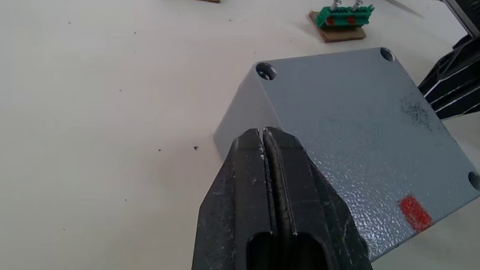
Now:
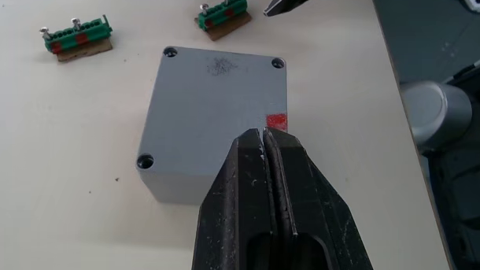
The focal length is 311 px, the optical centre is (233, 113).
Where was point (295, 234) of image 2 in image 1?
on the gripper
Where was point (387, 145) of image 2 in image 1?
out of view
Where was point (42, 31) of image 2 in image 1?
out of view
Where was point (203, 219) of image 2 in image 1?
on the gripper
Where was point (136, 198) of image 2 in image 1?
hidden
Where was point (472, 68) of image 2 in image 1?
out of view
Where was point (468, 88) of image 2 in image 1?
out of view
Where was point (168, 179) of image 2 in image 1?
hidden
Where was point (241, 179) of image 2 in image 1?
on the gripper
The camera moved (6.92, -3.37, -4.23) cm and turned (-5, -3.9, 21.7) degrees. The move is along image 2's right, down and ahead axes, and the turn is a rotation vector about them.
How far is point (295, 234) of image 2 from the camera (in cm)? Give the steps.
Match in image 1: it moves with the camera, so can't triangulate
Depth by eye ≈ 5.8 cm
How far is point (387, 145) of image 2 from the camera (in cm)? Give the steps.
Match in image 1: out of view, so can't triangulate
Depth by eye ≈ 21.9 cm
